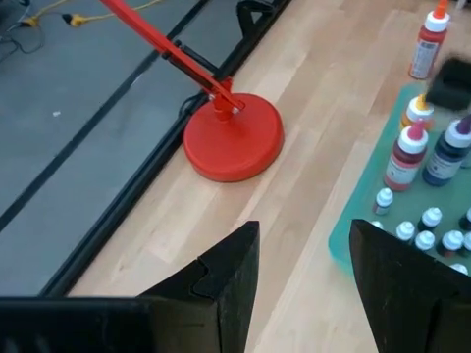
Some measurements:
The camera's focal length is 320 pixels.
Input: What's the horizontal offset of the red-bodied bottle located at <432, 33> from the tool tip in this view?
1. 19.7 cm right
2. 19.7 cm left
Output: 1. 19.7 cm right
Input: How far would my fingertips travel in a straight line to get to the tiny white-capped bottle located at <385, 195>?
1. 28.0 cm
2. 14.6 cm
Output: 1. 28.0 cm
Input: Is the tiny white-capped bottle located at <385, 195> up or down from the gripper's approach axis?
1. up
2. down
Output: 2. down
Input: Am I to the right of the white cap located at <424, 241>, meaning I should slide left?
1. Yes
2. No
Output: 2. No
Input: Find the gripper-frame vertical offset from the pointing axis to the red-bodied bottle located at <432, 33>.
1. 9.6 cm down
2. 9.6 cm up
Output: 2. 9.6 cm up
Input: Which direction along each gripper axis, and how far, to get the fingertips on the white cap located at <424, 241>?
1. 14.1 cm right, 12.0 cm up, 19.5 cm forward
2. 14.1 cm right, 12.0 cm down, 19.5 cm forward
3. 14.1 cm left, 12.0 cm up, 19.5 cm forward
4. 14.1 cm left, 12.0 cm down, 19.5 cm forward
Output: 2. 14.1 cm right, 12.0 cm down, 19.5 cm forward
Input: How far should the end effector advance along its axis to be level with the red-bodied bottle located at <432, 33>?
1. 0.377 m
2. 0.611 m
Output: 1. 0.377 m
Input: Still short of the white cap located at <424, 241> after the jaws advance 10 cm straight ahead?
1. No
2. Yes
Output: 2. Yes
